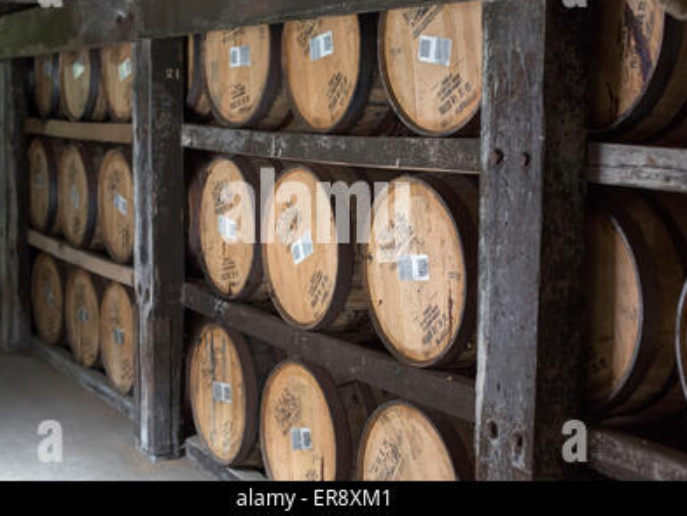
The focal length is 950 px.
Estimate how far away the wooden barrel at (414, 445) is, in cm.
291.8
